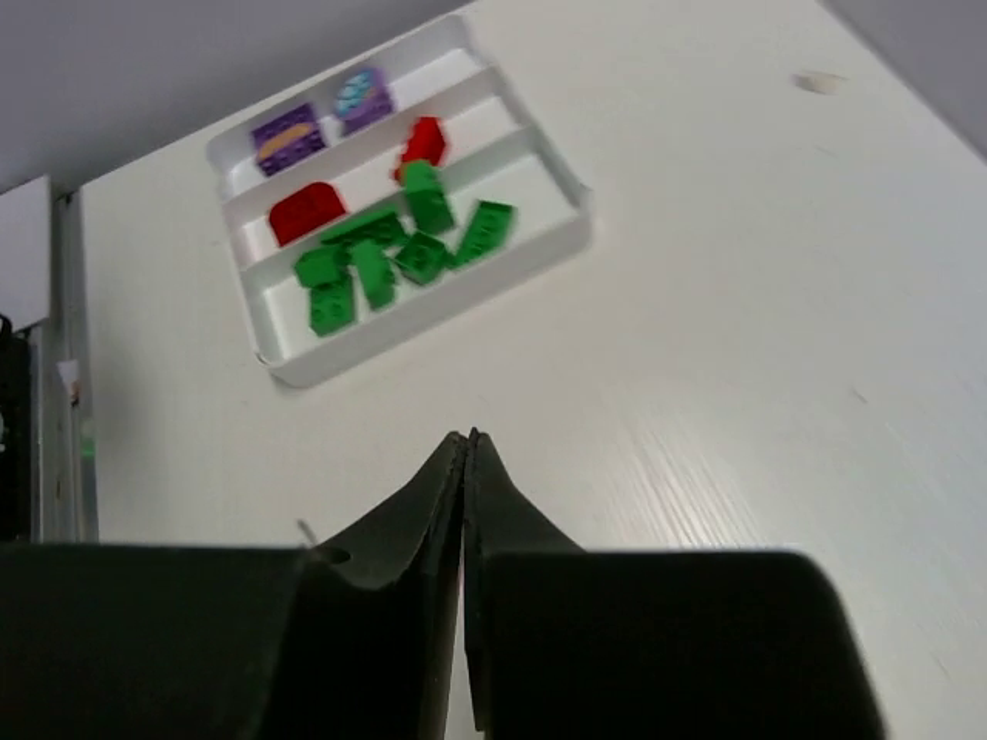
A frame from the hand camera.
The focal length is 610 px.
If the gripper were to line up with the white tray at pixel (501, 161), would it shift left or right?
right

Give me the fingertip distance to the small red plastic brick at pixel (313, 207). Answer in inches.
15.3

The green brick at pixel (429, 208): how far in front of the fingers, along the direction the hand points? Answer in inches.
12.0

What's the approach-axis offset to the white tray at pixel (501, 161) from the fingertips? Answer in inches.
14.5

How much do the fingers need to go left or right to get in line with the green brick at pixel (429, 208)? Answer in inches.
1.8 left

